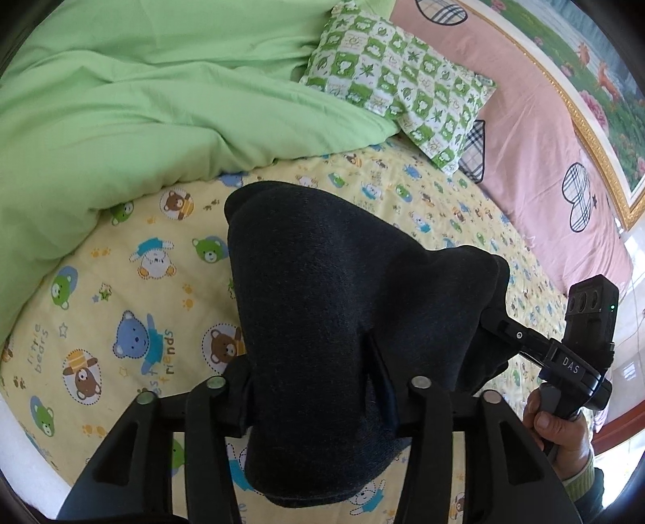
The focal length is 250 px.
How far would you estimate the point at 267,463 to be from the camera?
7.1 cm

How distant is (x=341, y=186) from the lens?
295mm

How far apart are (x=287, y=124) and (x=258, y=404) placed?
0.266m

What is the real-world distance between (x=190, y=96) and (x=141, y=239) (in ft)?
0.459

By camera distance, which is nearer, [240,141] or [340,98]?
[240,141]

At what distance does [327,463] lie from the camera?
71mm

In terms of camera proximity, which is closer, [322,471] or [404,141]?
[322,471]

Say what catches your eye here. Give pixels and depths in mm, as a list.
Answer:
- dark charcoal fleece pants (323, 323): 91 mm

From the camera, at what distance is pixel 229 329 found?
15.0cm

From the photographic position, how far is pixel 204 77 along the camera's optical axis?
0.193 meters

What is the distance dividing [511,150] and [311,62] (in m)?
0.479

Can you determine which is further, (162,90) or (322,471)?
(162,90)

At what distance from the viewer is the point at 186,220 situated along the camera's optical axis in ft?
0.583

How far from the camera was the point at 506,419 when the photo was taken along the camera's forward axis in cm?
4.9

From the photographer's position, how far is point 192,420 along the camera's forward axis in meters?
0.055

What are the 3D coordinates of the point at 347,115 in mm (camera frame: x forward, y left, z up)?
(313, -43, 224)

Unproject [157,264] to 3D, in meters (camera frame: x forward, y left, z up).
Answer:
(0.148, 0.112, 0.003)

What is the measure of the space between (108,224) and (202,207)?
0.278 feet
